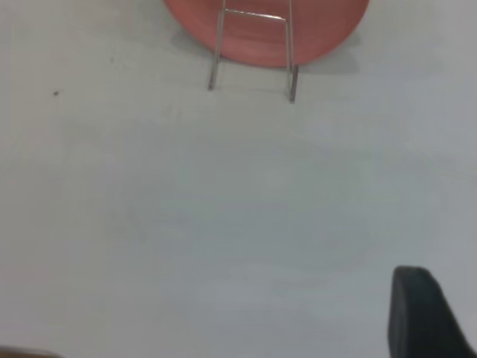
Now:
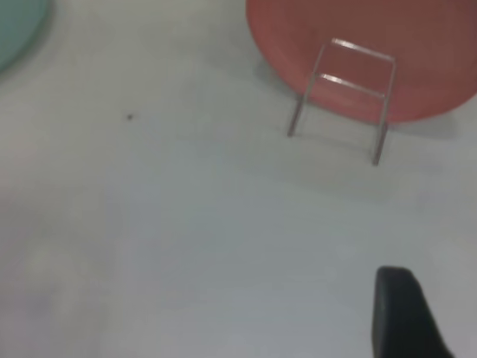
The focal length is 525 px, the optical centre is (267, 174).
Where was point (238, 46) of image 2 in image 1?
[150, 22]
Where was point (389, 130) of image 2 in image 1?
[300, 72]
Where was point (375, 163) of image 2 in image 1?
[291, 101]
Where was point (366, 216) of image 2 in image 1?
[290, 143]
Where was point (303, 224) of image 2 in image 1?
[234, 159]
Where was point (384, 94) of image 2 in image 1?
[288, 38]
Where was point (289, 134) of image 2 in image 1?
[209, 88]
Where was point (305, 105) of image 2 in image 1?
[220, 60]
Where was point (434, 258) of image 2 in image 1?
[355, 168]
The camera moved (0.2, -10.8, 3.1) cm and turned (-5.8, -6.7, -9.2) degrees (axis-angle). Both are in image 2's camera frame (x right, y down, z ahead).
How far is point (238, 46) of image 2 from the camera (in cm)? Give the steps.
Same point in image 1: (150, 22)
Lens distortion: small
Corrected for the turn = (150, 22) rotated by (5.8, 6.7, 9.2) degrees = (240, -47)
Disparity in y = -47 − 46 = -93 px
Pixels from centre = -47 − 174 = -221 px
Depth = (focal length × move down − pixels from centre × move ahead) / disparity = (525 × (-10.8) − (-221) × 3.1) / (-93) = (-5670 − (-685.1)) / (-93) = -4984.9 / (-93) = 53.6 cm
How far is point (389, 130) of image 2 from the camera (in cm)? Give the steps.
Same point in image 1: (300, 72)
Lens distortion: small
Corrected for the turn = (300, 72) rotated by (5.8, 6.7, 9.2) degrees = (385, 26)
Disparity in y = 26 − 130 = -104 px
Pixels from centre = 26 − 174 = -148 px
Depth = (focal length × move down − pixels from centre × move ahead) / disparity = (525 × (-10.8) − (-148) × 3.1) / (-104) = (-5670 − (-458.8)) / (-104) = -5211.2 / (-104) = 50.1 cm
